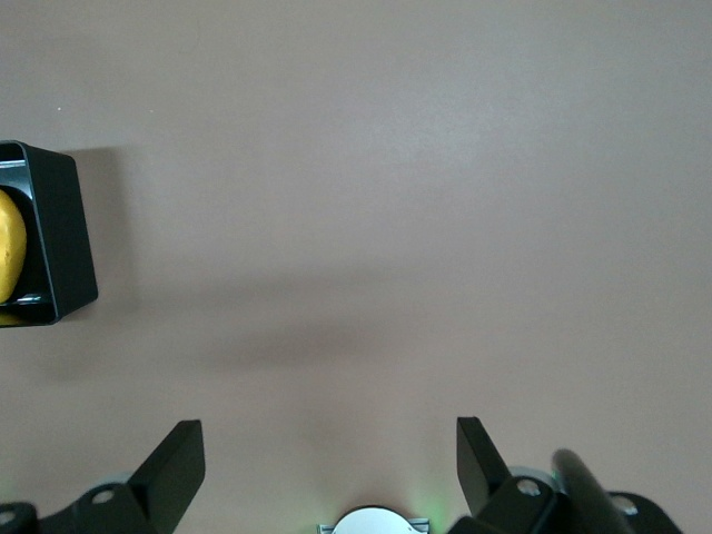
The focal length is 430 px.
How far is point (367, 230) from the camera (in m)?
0.63
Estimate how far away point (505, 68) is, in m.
0.58
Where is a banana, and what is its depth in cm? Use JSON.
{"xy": [13, 234], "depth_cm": 60.0}
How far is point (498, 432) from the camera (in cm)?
66.7
